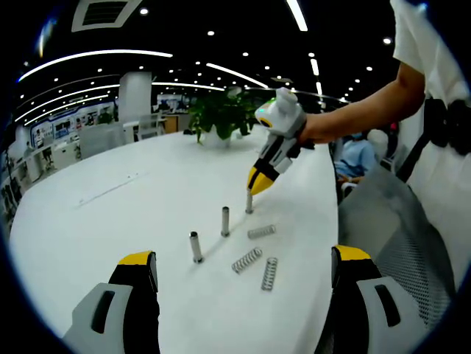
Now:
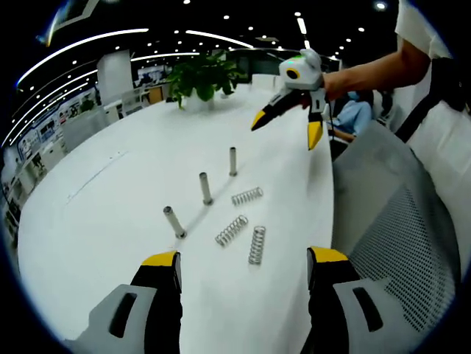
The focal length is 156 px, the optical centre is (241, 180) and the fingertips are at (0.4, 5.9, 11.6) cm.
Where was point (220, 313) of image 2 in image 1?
[233, 331]
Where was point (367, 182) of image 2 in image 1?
[370, 220]
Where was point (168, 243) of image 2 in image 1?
[184, 265]
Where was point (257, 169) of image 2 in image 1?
[271, 209]
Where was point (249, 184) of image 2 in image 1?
[263, 221]
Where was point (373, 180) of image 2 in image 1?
[375, 218]
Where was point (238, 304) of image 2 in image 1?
[250, 325]
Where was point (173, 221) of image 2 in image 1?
[195, 246]
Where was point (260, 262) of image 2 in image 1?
[271, 288]
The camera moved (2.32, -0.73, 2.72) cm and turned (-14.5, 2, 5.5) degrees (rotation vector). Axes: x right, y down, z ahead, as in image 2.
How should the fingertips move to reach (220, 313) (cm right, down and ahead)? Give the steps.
Same point in image 1: (233, 331)
Lens distortion: too large to triangulate
Depth ≈ 12.6 cm
Right of the camera ≈ -2.3 cm
Down from the camera ≈ 14.8 cm
Offset = (right, down, depth) - fingertips = (-2.3, 14.8, 12.6) - (0.4, 5.9, 11.6) = (-2.7, 8.9, 1.0) cm
Between the fingers? no
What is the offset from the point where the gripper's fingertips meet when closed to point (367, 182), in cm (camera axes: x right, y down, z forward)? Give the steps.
Same point in image 1: (370, 220)
Lens distortion: too large to triangulate
Depth ≈ 22.3 cm
Right of the camera ≈ 23.8 cm
Down from the camera ≈ 0.4 cm
Offset = (right, down, depth) - fingertips = (23.8, 0.4, 22.3) - (0.4, 5.9, 11.6) = (23.4, -5.5, 10.7) cm
Between the fingers? no
